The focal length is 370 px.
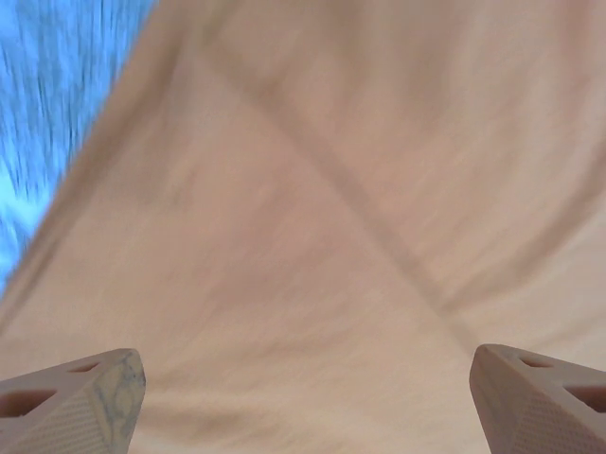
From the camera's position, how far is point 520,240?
21.3 cm

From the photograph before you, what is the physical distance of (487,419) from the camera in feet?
0.29

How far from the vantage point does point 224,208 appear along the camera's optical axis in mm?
154

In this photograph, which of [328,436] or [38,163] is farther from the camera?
[328,436]

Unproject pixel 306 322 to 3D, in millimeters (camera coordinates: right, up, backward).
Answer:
(4, -47, -186)

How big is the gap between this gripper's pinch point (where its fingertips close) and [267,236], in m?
0.08

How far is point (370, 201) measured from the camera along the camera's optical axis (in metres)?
0.17

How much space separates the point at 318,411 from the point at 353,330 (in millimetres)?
54

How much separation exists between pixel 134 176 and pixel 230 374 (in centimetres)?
10.5

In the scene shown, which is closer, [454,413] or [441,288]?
[441,288]

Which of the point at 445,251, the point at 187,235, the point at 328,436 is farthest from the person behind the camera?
the point at 328,436

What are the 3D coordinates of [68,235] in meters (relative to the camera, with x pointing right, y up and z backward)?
(-0.086, -0.003, -0.139)

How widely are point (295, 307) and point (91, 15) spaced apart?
0.14m

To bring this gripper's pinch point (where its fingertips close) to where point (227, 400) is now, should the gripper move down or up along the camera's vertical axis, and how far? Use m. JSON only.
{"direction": "down", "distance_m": 0.053}

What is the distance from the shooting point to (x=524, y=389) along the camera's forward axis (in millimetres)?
73

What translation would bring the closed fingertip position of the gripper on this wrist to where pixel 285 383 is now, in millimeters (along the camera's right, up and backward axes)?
(-9, -48, -102)

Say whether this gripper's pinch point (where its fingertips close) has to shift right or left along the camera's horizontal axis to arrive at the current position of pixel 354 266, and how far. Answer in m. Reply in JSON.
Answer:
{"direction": "right", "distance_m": 0.026}

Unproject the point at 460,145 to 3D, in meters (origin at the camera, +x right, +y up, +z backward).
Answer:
(0.078, 0.040, -0.179)

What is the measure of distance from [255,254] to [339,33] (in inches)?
3.81

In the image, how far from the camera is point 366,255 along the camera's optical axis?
0.603ft

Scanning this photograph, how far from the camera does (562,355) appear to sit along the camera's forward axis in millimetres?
267

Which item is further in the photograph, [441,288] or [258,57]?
[441,288]

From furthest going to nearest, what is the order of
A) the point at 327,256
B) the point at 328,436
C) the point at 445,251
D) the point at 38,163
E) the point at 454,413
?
the point at 454,413
the point at 328,436
the point at 445,251
the point at 327,256
the point at 38,163

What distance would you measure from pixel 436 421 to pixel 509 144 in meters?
0.18

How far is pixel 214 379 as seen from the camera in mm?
181

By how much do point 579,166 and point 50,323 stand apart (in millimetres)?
273

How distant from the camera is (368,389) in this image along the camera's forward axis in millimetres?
217
